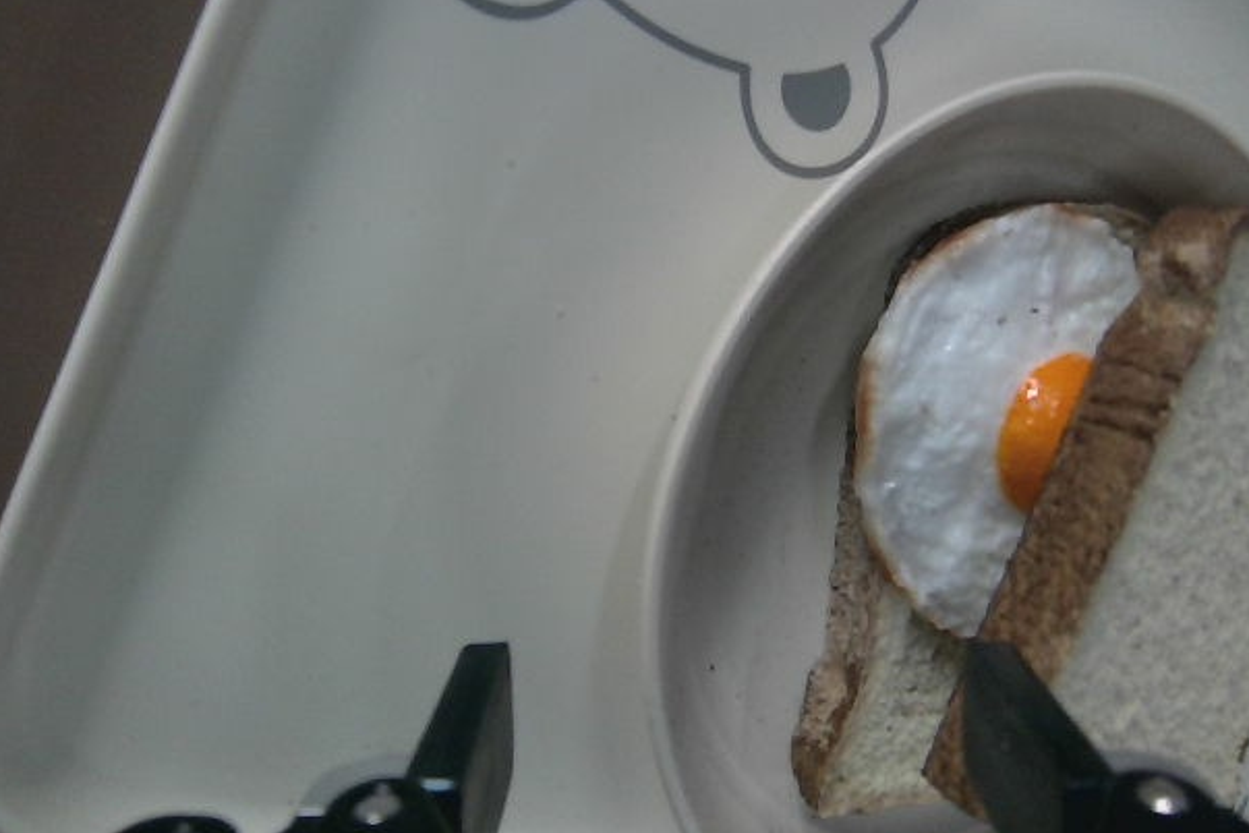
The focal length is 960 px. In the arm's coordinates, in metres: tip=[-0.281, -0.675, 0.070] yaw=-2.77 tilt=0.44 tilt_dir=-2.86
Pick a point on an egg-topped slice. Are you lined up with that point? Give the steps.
Egg-topped slice: at (949, 429)
Spot straight below the gripper: (582, 548)
Offset right in the image ~ 0.076 m
Offset up in the image ~ 0.029 m
Image right, in the arm's axes = (cos(yaw), sin(yaw)) = (cos(-2.77), sin(-2.77)) = (-0.932, -0.363)
Image up, in the arm's axes = (-sin(yaw), cos(yaw)) = (0.363, -0.932)
Move = offset right * image right + offset up * image up = 0.076 * (-0.932, -0.363) + 0.029 * (0.363, -0.932) = (-0.060, -0.055) m
Target = tip + move = (-0.281, -0.675) + (-0.060, -0.055) = (-0.341, -0.730) m
Distance to move = sqrt((-0.060)**2 + (-0.055)**2) = 0.081 m
Lined up (within 0.02 m)? 0.081 >= 0.02, so no
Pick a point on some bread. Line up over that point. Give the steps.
Bread: at (1142, 595)
Spot straight below the gripper: (582, 548)
Offset right in the image ~ 0.111 m
Offset up in the image ~ -0.008 m
Image right, in the arm's axes = (cos(yaw), sin(yaw)) = (cos(-2.77), sin(-2.77)) = (-0.932, -0.363)
Image up, in the arm's axes = (-sin(yaw), cos(yaw)) = (0.363, -0.932)
Move = offset right * image right + offset up * image up = 0.111 * (-0.932, -0.363) + (-0.008) * (0.363, -0.932) = (-0.106, -0.033) m
Target = tip + move = (-0.281, -0.675) + (-0.106, -0.033) = (-0.387, -0.708) m
Distance to move = sqrt((-0.106)**2 + (-0.033)**2) = 0.111 m
Lined up already (within 0.02 m)? 0.111 >= 0.02, so no
